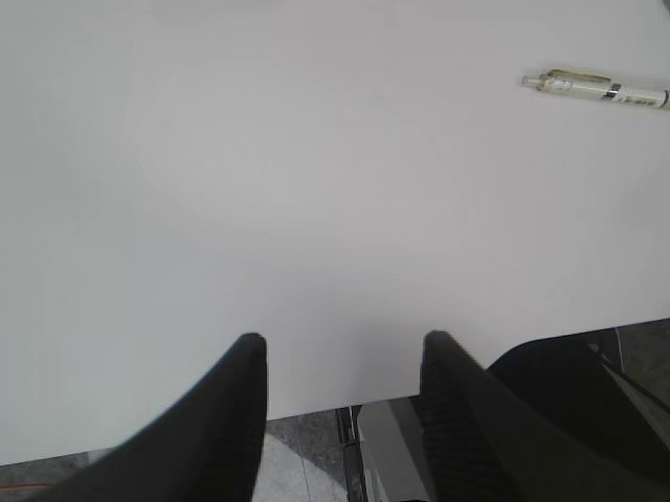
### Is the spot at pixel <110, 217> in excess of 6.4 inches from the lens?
yes

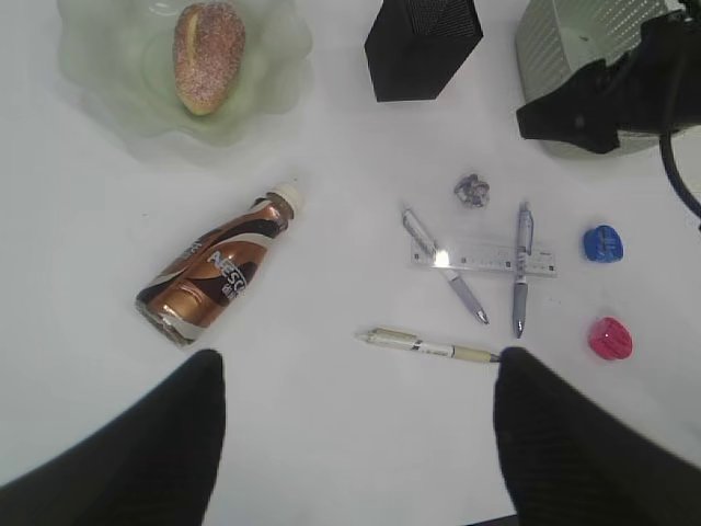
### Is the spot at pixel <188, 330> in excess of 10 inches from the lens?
yes

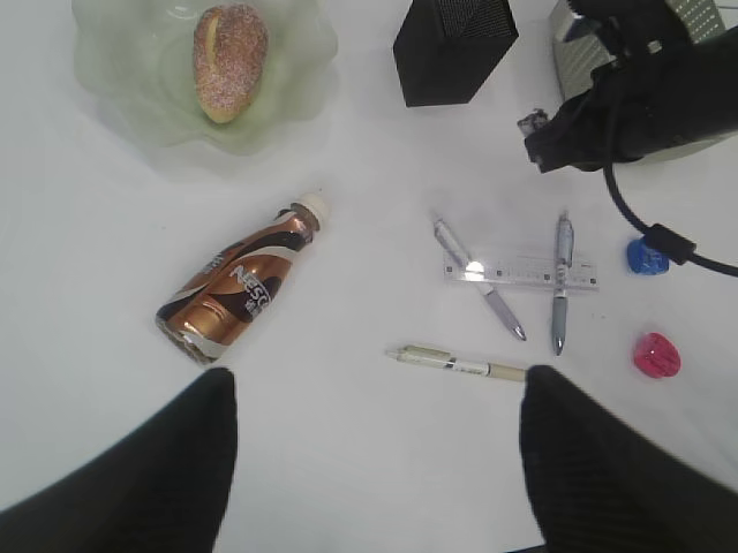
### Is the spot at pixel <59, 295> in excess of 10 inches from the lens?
yes

